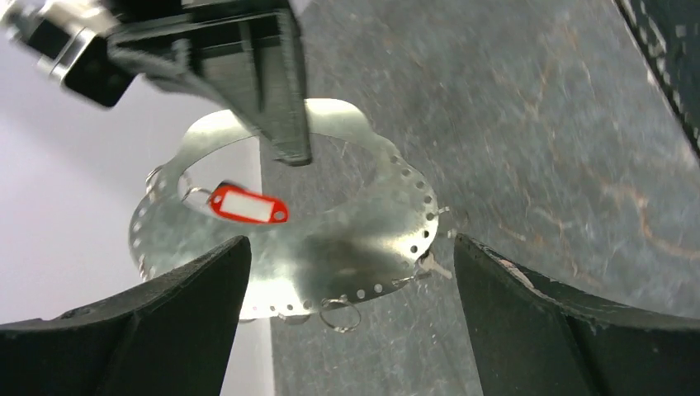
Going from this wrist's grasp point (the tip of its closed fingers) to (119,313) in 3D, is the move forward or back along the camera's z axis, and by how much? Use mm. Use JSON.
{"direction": "back", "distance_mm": 75}

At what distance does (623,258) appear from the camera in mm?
305

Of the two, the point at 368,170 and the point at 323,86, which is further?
the point at 323,86

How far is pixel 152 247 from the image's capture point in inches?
7.64

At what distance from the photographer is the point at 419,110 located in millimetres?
499

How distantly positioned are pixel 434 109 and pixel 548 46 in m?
0.150

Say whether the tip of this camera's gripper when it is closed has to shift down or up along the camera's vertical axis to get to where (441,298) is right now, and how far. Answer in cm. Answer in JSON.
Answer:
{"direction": "down", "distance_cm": 10.3}

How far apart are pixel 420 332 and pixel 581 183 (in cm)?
25.6

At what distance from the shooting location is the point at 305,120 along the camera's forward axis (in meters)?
0.195

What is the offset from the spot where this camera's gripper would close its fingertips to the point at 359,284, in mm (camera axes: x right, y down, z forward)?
(4, 24, 29)

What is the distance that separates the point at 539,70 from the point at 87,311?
16.84 inches

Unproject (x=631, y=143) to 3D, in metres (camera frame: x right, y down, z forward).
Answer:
(0.243, -0.048, 0.310)

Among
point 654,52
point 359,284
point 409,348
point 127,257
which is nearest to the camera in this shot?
point 359,284

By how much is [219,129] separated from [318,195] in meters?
0.460

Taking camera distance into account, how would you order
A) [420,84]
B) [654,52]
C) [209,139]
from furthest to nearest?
[420,84] > [654,52] > [209,139]

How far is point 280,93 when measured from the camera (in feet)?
0.639

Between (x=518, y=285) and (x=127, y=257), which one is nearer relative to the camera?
(x=518, y=285)

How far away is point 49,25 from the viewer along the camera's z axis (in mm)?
200

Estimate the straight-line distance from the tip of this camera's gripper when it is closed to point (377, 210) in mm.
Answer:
42

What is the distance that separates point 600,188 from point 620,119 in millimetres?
65

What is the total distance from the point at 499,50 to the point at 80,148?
0.725m

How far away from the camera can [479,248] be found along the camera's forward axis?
4.97 inches

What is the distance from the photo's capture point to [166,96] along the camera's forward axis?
2.618 feet

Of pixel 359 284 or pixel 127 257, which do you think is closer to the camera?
pixel 359 284

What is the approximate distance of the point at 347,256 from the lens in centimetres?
18.3

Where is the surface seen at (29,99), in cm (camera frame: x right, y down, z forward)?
(-58.1, -17.8, 63.0)

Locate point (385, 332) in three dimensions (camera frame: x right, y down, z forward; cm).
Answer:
(4.1, 18.6, 49.8)
